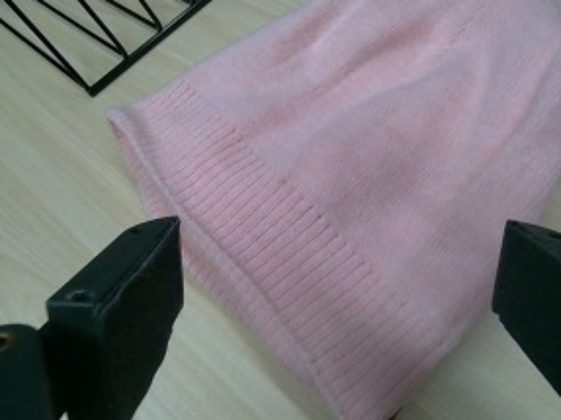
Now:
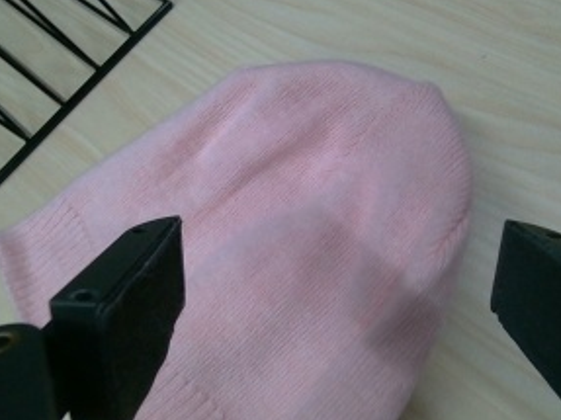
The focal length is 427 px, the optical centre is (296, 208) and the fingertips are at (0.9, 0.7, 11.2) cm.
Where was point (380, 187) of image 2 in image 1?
[484, 68]
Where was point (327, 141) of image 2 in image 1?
[435, 32]
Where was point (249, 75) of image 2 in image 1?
out of view
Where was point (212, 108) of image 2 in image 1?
[328, 5]
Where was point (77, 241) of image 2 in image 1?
[199, 109]
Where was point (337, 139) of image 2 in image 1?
[444, 29]
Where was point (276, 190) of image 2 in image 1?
[387, 73]
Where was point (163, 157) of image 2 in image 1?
[282, 43]
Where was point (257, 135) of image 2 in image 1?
[372, 24]
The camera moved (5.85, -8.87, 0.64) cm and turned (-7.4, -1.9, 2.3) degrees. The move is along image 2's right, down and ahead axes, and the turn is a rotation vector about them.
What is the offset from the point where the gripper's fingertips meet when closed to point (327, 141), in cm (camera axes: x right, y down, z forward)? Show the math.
Same point in image 1: (435, 32)
Lens distortion: small
Without the rotation = (435, 32) rotated by (7.4, 1.9, -2.3) degrees = (452, -45)
Shift in y = -45 - 141 = -186 px
Pixels from centre = -45 - 208 = -253 px
Depth = (focal length * move down - pixels from centre * move ahead) / shift = (427 * (-8.87) - (-253) * 0.64) / (-186) = (-3787.49 - (-161.92)) / (-186) = -3625.57 / (-186) = 19.5 cm
Right of the camera = (x - centre x) * depth / focal length = (327 - 296) * 19.5 / 427 = 1.4 cm
Down from the camera = (y - centre y) * depth / focal length = (141 - 208) * 19.5 / 427 = -3.1 cm
Offset = (right, down, depth) - fingertips = (1.4, -3.1, 19.5) - (0.9, 0.7, 11.2) = (0.5, -3.8, 8.3) cm
Would closing now pinch that exact spot? no
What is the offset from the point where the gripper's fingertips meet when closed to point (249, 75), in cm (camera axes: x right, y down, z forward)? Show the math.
Same point in image 1: out of view, so can't triangulate
Depth ≈ 19.7 cm
Right of the camera = (x - centre x) * depth / focal length = (249 - 296) * 19.7 / 427 = -2.2 cm
Down from the camera = (y - centre y) * depth / focal length = (75 - 208) * 19.7 / 427 = -6.1 cm
Offset = (right, down, depth) - fingertips = (-2.2, -6.1, 19.7) - (0.9, 0.7, 11.2) = (-3.1, -6.8, 8.5) cm
Would closing now pinch that exact spot? no
